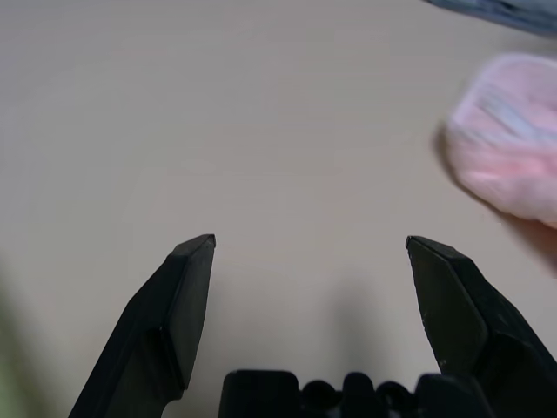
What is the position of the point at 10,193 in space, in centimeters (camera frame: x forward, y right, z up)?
(23.8, -18.9, 1.4)

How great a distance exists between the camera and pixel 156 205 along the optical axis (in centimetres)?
22.7

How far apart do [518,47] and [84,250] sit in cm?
45.1

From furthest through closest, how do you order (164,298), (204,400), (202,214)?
1. (202,214)
2. (204,400)
3. (164,298)

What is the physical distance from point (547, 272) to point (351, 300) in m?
0.111

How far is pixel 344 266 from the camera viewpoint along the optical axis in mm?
194

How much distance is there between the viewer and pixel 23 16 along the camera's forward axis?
0.440 meters

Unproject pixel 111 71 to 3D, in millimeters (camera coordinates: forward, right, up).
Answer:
(345, -170, 144)

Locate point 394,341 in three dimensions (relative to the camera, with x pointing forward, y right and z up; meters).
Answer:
(0.166, 0.056, -0.063)

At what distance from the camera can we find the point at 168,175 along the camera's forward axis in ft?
0.805

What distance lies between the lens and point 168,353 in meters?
0.080

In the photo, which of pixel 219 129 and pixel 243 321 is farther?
pixel 219 129

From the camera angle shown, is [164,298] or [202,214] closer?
[164,298]

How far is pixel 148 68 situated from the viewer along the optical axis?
0.347 meters

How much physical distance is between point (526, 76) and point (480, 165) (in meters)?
0.169

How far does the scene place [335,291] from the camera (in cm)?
18.5

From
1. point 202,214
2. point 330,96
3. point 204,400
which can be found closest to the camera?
point 204,400

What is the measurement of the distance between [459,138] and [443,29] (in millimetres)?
227

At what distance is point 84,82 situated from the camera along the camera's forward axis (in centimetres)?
33.2

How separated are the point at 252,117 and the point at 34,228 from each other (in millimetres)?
177

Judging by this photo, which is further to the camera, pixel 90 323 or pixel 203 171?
pixel 203 171

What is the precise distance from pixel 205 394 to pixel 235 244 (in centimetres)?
8.2

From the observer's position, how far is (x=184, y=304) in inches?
3.54
